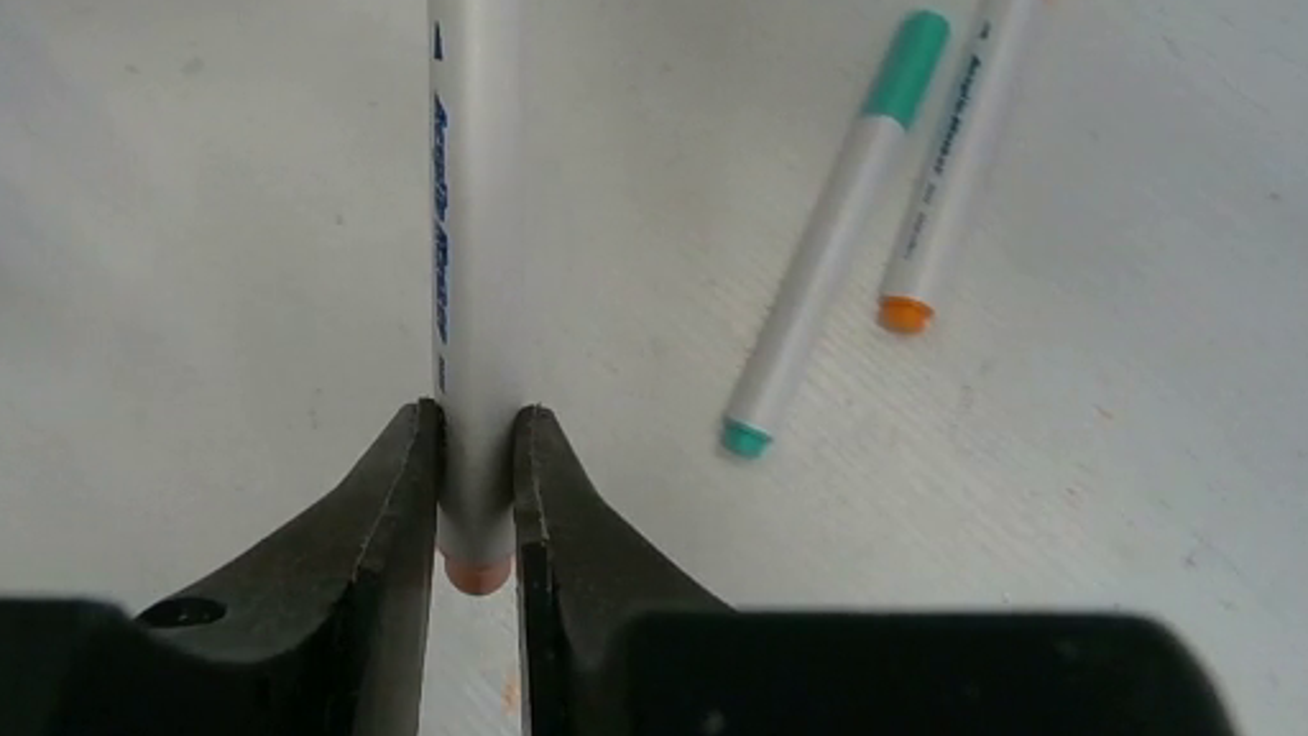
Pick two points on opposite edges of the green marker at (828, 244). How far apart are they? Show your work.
Actual span ≈ 12.3 cm
Edge pixels: (736, 454), (931, 12)
Span in the image = √((931 − 736)² + (454 − 12)²) = 483 px
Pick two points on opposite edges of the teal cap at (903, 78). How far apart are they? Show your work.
Actual span ≈ 2.8 cm
Edge pixels: (887, 115), (931, 14)
Span in the image = √((931 − 887)² + (115 − 14)²) = 110 px
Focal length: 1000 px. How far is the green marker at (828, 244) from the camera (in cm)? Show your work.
Distance = focal length × actual span ÷ span in the image = 1000 × 12.3 ÷ 483 = 25.5 cm
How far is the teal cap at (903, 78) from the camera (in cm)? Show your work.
Distance = focal length × actual span ÷ span in the image = 1000 × 2.8 ÷ 110 = 25.5 cm
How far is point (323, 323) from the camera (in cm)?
28.2
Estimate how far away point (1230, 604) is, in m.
0.237
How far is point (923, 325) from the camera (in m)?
0.252
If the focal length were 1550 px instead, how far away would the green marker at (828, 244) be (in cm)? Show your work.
Distance = focal length × actual span ÷ span in the image = 1550 × 12.3 ÷ 483 = 39.5 cm
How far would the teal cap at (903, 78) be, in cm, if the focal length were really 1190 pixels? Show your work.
Distance = focal length × actual span ÷ span in the image = 1190 × 2.8 ÷ 110 = 30.3 cm
